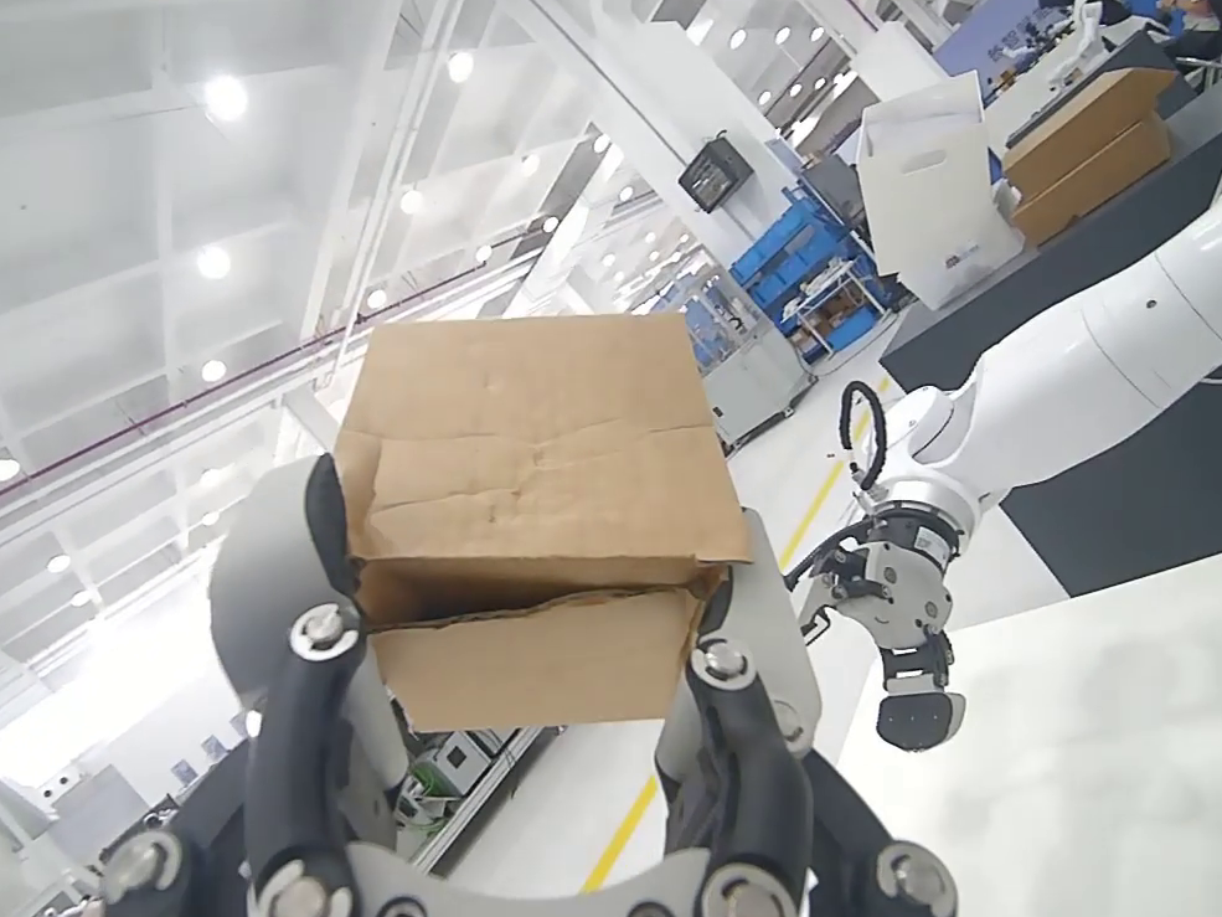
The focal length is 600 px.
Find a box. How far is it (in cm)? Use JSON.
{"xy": [537, 487], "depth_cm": 11.5}
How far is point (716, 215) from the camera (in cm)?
676.4
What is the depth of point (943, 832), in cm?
51.2
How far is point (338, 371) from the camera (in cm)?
819.3
